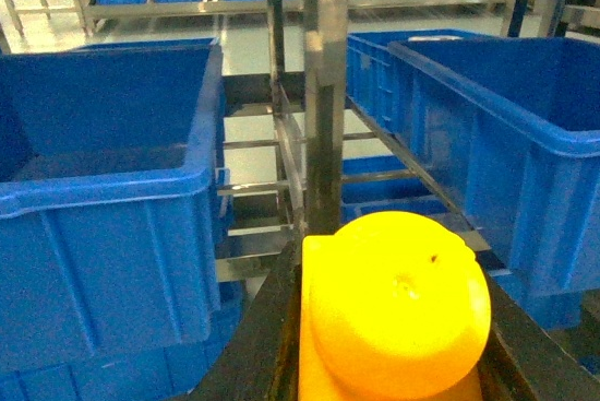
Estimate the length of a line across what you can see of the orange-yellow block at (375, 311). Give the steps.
Physical size ≈ 3.1 cm
Endpoints: (301, 311), (491, 311)
Size in the image = 491 - 301 = 190 px
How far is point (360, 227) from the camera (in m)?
0.076
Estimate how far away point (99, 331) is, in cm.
34.6
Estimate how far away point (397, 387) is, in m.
0.064
